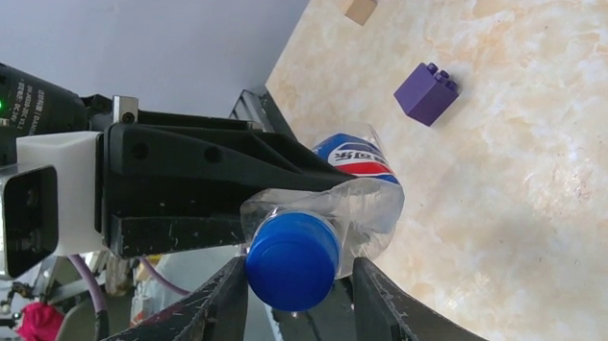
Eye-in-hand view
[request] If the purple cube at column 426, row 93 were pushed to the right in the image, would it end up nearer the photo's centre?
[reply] no
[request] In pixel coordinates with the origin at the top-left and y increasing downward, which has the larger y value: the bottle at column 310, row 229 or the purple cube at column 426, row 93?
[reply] the bottle
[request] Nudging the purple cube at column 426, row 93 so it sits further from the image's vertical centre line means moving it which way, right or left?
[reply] right
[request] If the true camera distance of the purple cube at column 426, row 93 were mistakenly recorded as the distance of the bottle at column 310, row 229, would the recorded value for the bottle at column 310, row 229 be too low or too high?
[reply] too high
